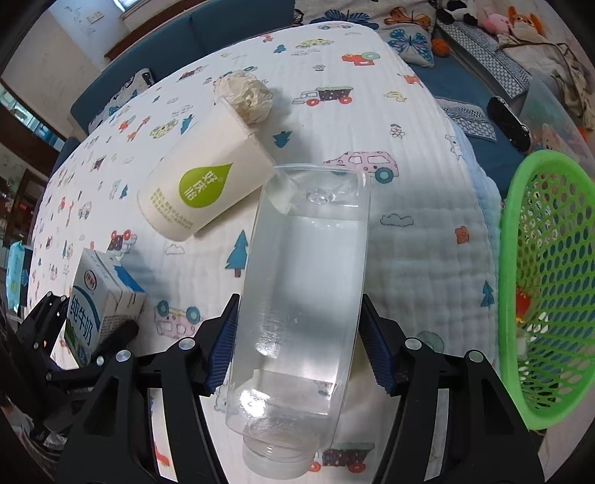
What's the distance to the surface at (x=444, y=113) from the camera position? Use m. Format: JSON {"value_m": 0.153}
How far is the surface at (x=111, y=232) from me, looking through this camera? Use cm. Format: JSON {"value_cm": 19.1}
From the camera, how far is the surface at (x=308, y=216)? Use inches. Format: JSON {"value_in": 3.8}
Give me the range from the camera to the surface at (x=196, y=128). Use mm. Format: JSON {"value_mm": 112}
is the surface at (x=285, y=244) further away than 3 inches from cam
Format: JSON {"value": true}
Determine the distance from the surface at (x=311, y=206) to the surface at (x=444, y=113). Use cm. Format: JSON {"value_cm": 17.0}
